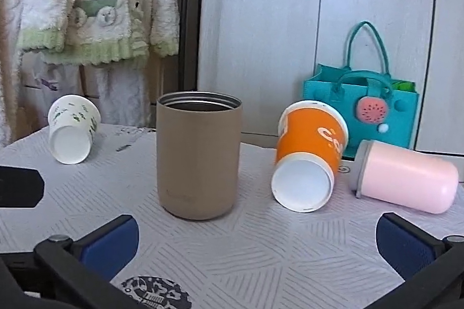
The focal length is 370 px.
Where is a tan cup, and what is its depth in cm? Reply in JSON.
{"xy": [198, 154], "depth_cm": 29.9}
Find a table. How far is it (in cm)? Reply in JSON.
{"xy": [252, 250], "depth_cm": 28.8}
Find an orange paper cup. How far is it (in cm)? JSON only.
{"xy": [309, 155], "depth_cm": 34.1}
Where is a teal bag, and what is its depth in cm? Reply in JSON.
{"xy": [361, 106], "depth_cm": 87.2}
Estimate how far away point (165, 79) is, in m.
1.298
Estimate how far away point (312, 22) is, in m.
1.038
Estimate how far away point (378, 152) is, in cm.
37.4
